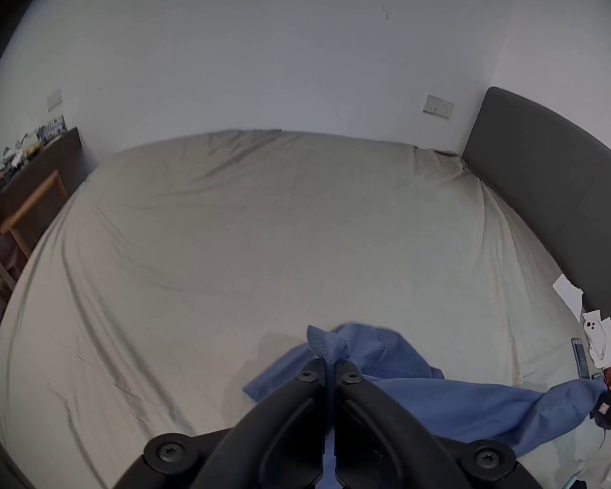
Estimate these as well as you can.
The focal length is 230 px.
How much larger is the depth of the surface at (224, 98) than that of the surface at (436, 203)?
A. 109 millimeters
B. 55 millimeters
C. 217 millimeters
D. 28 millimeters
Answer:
C
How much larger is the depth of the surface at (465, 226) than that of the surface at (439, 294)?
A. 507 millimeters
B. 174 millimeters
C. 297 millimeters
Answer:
B
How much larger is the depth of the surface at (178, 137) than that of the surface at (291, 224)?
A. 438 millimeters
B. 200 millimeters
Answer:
A
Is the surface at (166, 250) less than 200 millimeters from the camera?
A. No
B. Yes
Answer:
A
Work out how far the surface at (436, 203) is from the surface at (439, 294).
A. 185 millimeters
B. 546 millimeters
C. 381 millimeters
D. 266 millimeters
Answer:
C
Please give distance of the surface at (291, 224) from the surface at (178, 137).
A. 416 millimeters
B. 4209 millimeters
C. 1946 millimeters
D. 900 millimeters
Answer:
D
